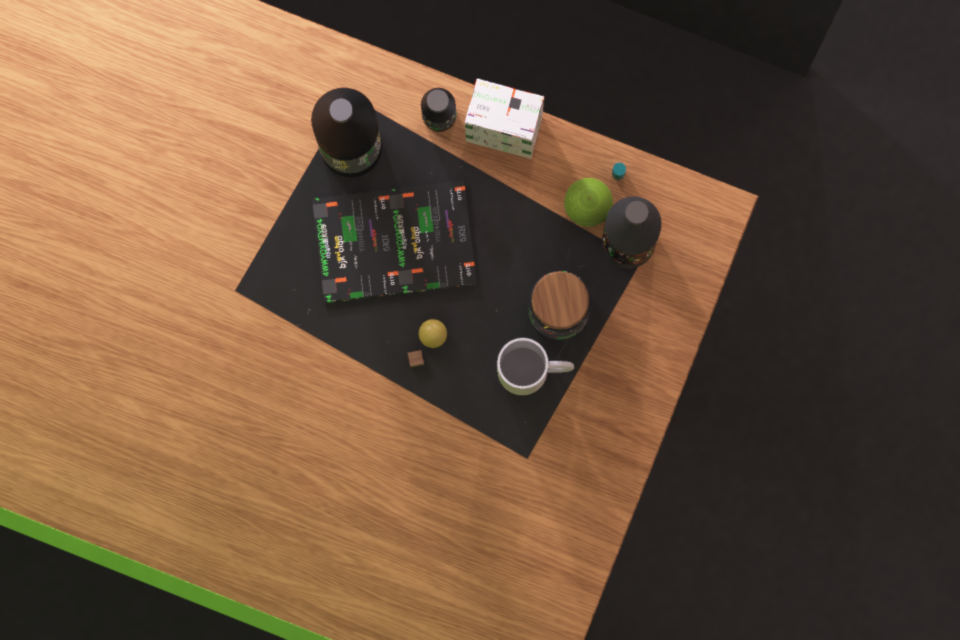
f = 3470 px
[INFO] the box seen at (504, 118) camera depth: 4.75 m
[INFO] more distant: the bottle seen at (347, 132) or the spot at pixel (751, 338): The spot at pixel (751, 338)
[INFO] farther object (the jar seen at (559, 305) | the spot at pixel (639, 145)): The spot at pixel (639, 145)
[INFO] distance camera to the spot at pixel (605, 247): 4.84 m
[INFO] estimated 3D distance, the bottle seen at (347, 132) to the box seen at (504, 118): 0.24 m
